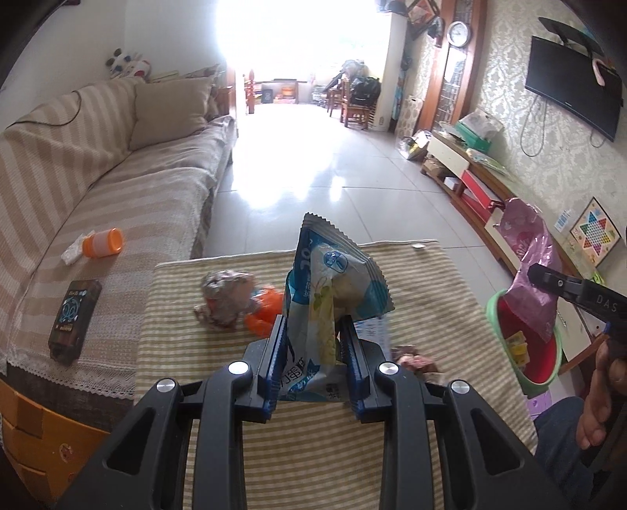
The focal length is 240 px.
What's the length of the vector from the striped sofa at x=117, y=195 to the striped table at x=431, y=283?

The vector from the striped sofa at x=117, y=195 to the striped table at x=431, y=283 has a length of 0.96 m.

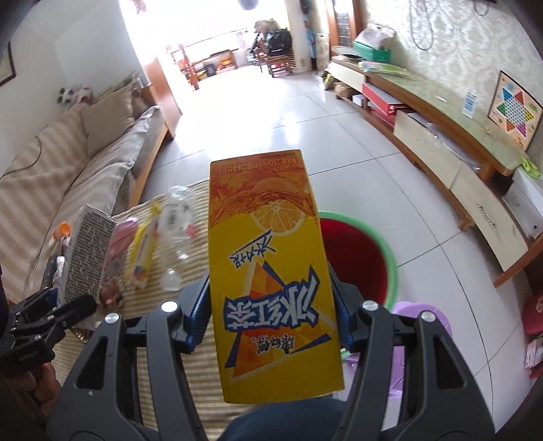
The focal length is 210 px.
What's the length of the vector from the purple stool at x=398, y=362 to pixel x=306, y=292?

The vector from the purple stool at x=398, y=362 to pixel x=306, y=292 has a length of 0.46 m.

